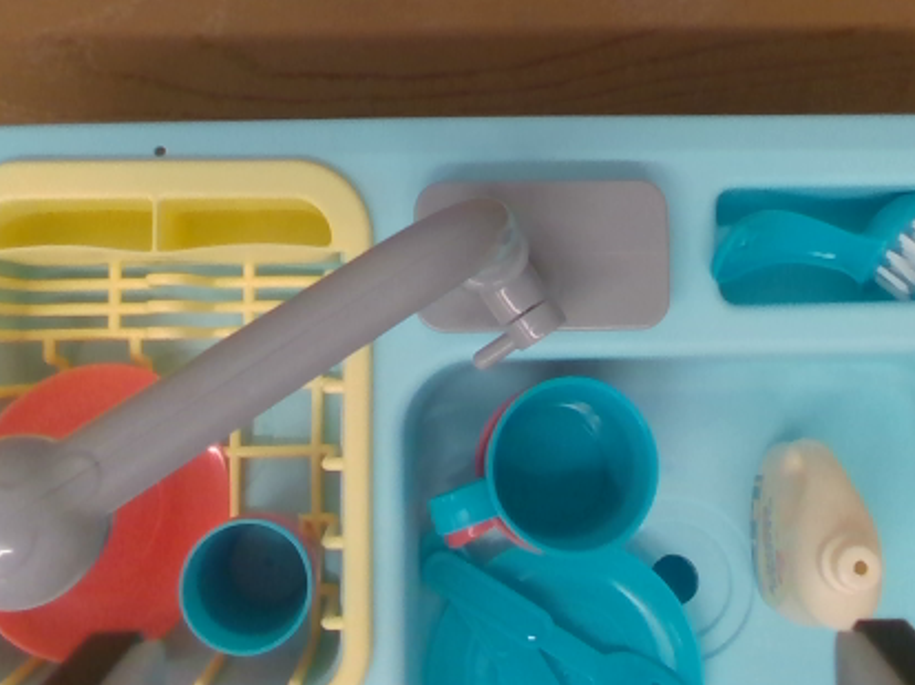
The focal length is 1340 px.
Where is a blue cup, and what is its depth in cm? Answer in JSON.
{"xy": [569, 458], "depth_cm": 48.4}
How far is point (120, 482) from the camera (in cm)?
25.6
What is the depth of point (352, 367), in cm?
44.1
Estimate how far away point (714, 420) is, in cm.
51.3
